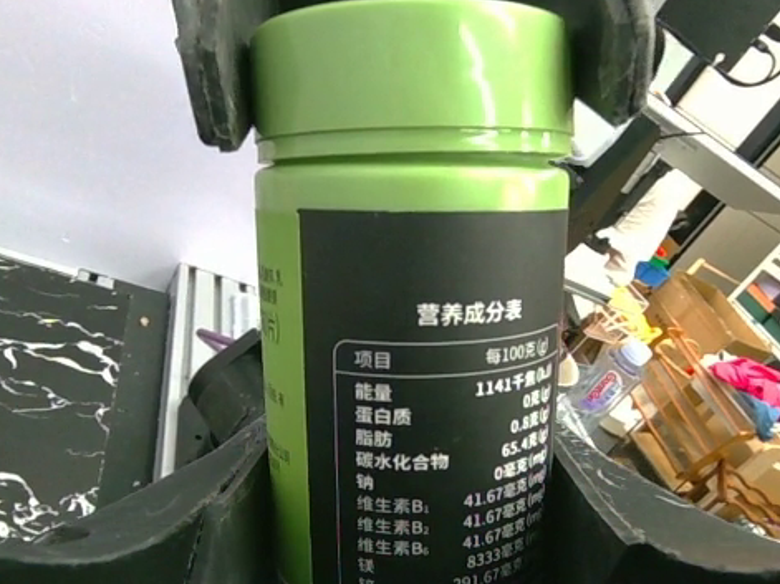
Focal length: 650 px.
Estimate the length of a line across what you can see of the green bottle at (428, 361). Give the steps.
Actual size ≈ 4.4 cm
Endpoints: (265, 367), (556, 358)
Apparent size = √((556 − 265)² + (367 − 358)²) = 291 px
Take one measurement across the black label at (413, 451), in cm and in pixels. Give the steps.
Actual size ≈ 3.7 cm
Endpoints: (308, 451), (548, 451)
Apparent size = 548 − 308 = 240 px
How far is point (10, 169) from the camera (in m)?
0.616
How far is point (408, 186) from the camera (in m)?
0.081
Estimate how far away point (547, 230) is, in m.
0.091
